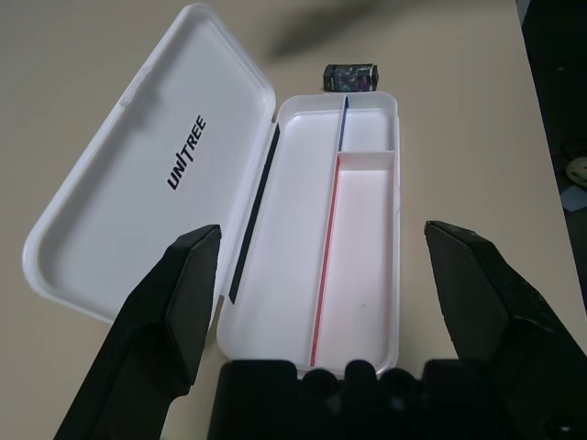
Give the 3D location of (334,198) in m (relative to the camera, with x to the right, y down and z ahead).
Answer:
(0.024, -0.014, 0.224)

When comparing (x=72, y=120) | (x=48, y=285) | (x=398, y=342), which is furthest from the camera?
(x=72, y=120)

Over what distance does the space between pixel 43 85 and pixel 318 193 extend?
0.352 m

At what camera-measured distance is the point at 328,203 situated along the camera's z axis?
0.225 meters

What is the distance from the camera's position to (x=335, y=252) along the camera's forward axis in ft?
0.670

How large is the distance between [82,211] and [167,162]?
0.052 m

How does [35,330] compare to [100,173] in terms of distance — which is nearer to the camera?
[100,173]

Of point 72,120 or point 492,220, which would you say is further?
point 72,120

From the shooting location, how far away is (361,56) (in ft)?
1.062

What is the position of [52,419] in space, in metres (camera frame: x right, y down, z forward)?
(-0.119, 0.097, 0.174)

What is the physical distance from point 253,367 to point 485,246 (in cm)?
6.6

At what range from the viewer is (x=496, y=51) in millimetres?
297

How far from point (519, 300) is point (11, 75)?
0.542 m

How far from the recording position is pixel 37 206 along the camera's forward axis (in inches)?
10.58

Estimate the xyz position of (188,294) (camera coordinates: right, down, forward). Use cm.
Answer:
(-2.8, 1.9, 9.3)

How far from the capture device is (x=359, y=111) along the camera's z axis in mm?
273

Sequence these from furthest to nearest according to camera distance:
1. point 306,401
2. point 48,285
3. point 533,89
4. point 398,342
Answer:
point 533,89 → point 398,342 → point 48,285 → point 306,401

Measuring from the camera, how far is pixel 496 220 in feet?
0.668

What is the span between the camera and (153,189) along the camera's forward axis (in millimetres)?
176

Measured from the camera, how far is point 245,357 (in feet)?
0.583

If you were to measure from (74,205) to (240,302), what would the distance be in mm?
92

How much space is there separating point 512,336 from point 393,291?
0.111 metres

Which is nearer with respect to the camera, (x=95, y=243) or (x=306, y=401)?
(x=306, y=401)
